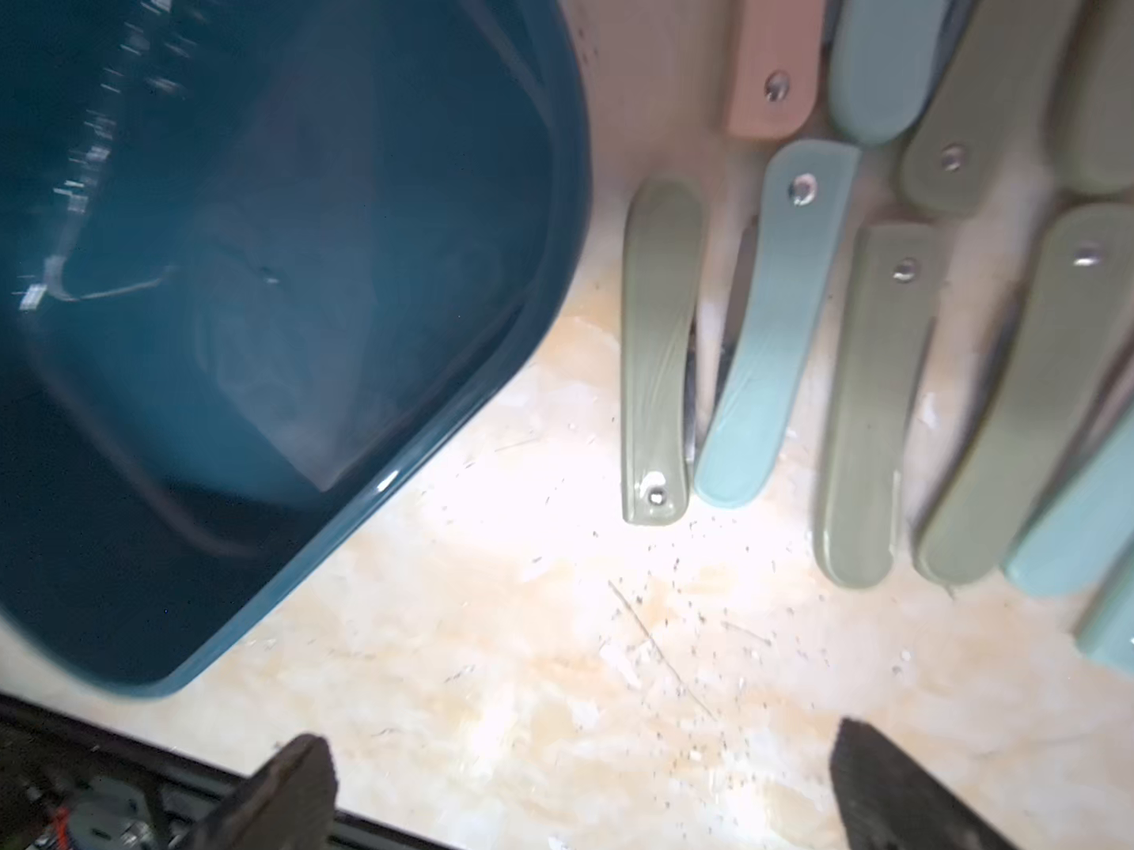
The olive knife is how far from the camera? Depth: 16.4 cm.
How wide is the olive knife, for grasping purposes? Maybe 2.1 cm.
